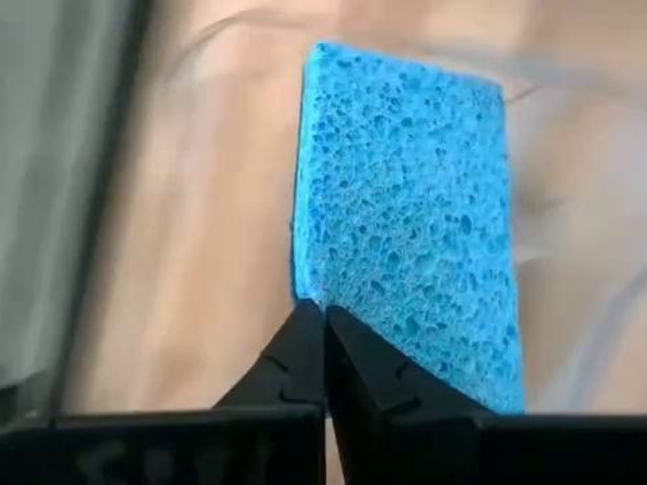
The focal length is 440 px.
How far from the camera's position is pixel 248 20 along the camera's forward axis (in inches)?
10.28

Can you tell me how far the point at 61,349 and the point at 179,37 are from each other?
8.84 inches

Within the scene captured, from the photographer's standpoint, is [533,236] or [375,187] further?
[533,236]

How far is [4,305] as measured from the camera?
316 mm

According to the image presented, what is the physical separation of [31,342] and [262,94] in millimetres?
244

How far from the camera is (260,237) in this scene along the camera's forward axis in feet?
0.838

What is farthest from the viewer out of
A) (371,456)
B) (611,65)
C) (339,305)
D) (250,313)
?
(250,313)

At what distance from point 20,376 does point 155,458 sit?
0.354 m

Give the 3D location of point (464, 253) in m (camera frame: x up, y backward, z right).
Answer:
(-0.003, -0.123, 0.038)

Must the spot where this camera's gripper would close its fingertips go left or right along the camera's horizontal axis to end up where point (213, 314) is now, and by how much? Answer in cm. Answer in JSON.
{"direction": "left", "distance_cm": 6.9}

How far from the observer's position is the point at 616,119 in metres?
0.204

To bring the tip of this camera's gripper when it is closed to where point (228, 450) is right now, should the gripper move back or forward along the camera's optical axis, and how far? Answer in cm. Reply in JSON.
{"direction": "back", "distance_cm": 7.4}

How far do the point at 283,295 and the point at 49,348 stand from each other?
183 millimetres

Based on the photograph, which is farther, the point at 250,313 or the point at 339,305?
the point at 250,313

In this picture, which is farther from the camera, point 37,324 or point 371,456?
point 37,324

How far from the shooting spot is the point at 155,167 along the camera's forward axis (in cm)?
28.0

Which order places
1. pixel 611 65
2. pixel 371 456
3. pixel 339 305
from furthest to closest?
pixel 611 65 > pixel 339 305 > pixel 371 456

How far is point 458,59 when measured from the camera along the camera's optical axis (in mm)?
224

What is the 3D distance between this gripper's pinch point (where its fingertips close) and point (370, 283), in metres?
0.015

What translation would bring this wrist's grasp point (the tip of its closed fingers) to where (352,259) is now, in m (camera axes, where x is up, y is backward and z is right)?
(0.016, -0.003, 0.006)

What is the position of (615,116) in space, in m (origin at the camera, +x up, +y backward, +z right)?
(0.056, -0.204, 0.129)

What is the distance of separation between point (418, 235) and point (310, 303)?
0.122 ft

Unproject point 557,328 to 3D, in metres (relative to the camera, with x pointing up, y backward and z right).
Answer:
(-0.039, -0.209, 0.107)

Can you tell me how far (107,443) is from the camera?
3.4 cm

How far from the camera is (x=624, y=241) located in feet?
0.662

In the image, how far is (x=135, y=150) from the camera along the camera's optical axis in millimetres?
286

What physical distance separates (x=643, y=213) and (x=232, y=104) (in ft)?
0.711
